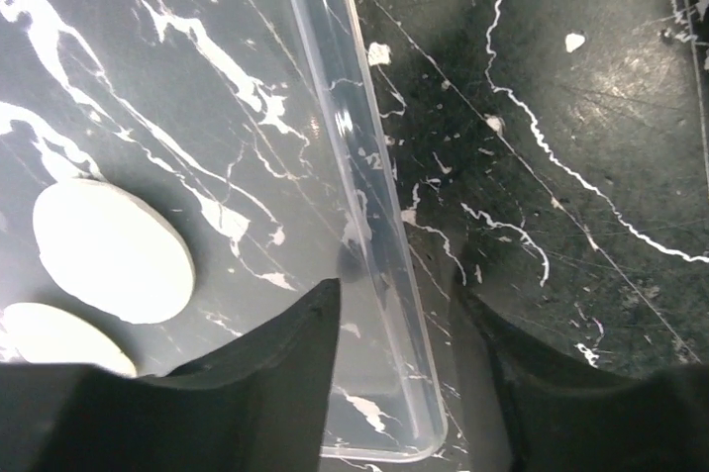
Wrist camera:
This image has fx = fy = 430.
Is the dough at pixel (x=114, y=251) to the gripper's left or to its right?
Left.

